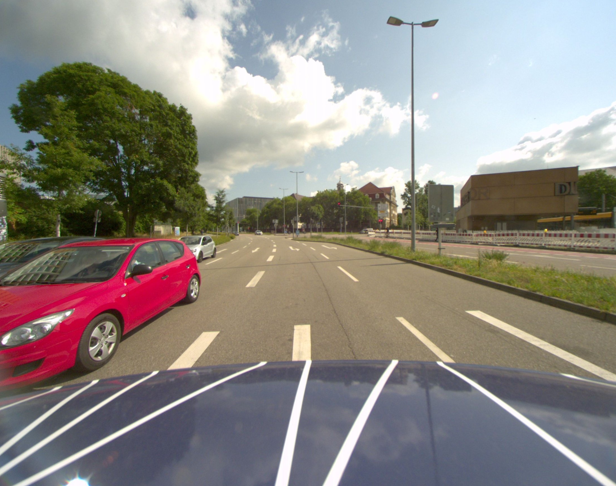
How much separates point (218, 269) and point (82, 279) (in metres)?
7.48

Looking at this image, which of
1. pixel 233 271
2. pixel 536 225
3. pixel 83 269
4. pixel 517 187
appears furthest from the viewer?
pixel 536 225

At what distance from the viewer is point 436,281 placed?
24.9 ft

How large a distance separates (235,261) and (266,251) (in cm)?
617

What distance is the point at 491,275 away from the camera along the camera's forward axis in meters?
7.89

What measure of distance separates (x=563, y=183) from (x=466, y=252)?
19.6 meters

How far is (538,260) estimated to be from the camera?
12.2 metres

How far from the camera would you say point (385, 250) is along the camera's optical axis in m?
14.9

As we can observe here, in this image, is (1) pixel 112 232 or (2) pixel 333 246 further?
(1) pixel 112 232

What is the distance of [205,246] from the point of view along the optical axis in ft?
45.5

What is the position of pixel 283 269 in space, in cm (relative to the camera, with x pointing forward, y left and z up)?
(1071, 103, -111)

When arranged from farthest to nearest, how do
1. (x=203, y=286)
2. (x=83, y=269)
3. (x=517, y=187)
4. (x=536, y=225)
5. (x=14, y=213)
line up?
(x=536, y=225)
(x=517, y=187)
(x=14, y=213)
(x=203, y=286)
(x=83, y=269)

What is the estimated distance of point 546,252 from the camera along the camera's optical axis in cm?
1516

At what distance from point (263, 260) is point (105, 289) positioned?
11.3m

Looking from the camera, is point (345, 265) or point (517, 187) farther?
point (517, 187)

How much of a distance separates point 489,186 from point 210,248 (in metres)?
30.3

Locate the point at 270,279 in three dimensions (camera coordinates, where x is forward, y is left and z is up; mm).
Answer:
(8728, 1267, -1238)

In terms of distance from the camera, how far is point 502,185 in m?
28.1

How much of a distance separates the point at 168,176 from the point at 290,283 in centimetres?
2575

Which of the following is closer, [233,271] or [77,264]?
[77,264]

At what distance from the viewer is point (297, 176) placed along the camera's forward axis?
4683 centimetres

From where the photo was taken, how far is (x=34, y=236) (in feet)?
88.0

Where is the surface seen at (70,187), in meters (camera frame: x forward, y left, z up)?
(8.76, 8.19, 1.93)
